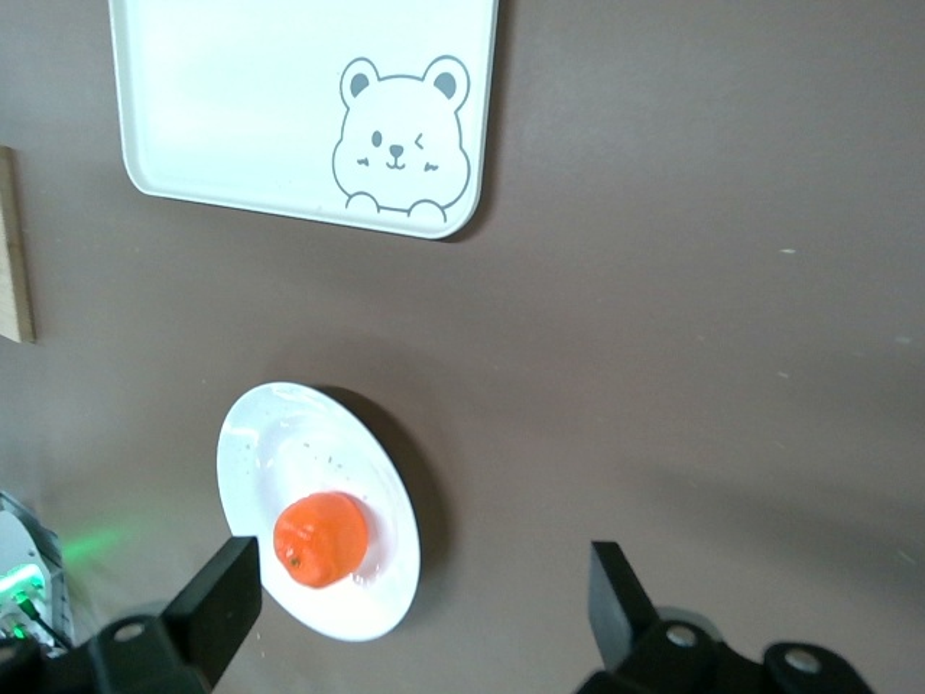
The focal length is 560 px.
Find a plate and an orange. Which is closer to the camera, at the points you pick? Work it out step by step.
Plate: at (291, 444), depth ≈ 48.9 cm
Orange: at (320, 534), depth ≈ 42.4 cm
Comparison: 42.4 < 48.9
Closer: orange
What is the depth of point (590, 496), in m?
0.364
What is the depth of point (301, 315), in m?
0.463
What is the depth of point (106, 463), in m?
0.694
